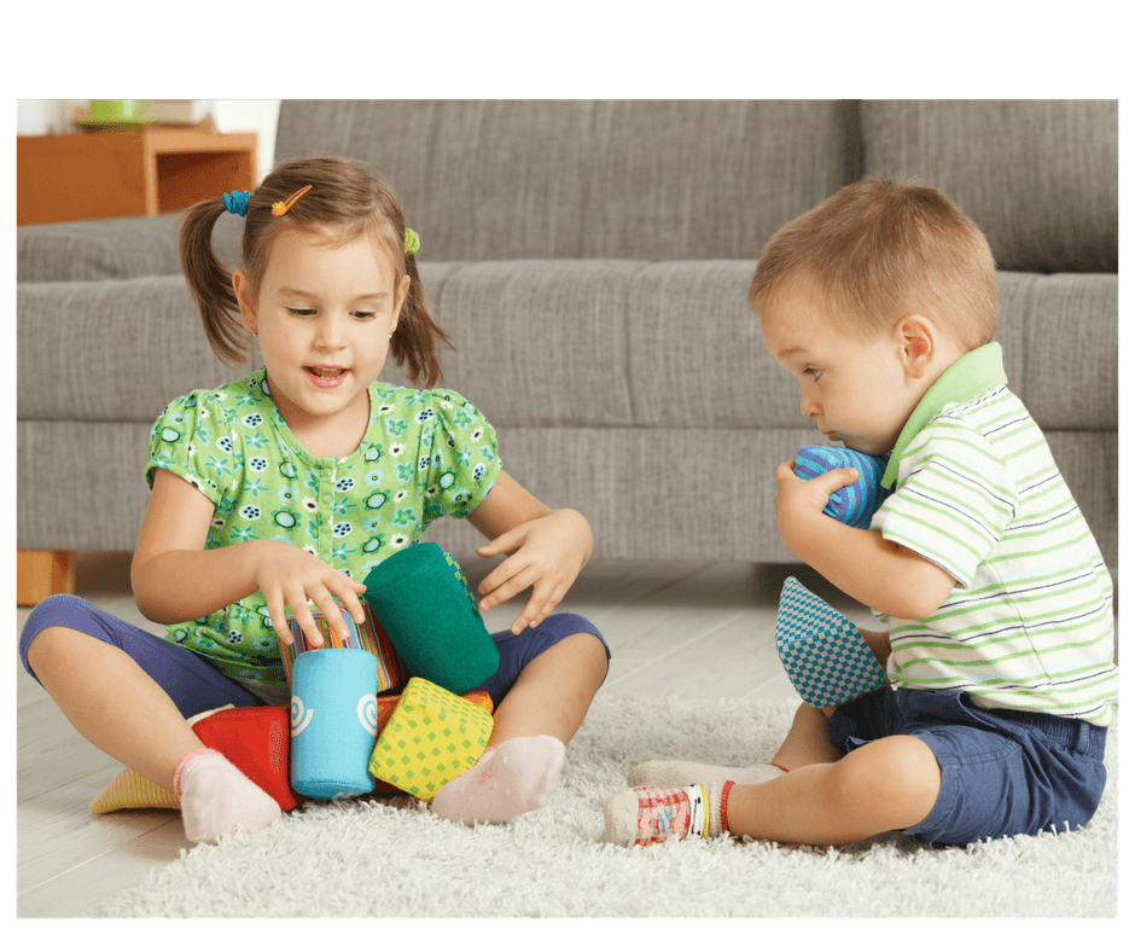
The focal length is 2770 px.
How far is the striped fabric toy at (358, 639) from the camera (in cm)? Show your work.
Edge pixels: (282, 664), (405, 664)
Actual span: about 9.6 cm
Span in the image = 405 - 282 = 123 px
Depth = focal length * actual span / span in the image = 2770 * 9.6 / 123 = 216.2 cm
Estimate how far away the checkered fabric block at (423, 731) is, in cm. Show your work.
Edge pixels: (456, 694), (407, 793)
Actual span: about 8.3 cm
Span in the image = sqrt((456 - 407)^2 + (793 - 694)^2) = 110 px
Depth = focal length * actual span / span in the image = 2770 * 8.3 / 110 = 209.0 cm
